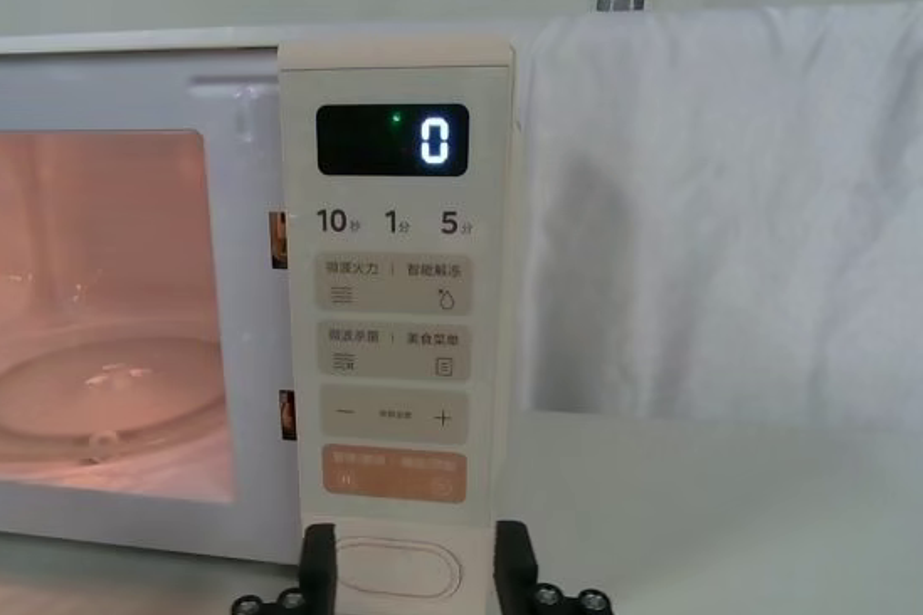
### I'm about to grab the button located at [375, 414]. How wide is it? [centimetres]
2.1

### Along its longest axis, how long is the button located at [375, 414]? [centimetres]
5.7

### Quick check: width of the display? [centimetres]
2.3

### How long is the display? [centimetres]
5.2

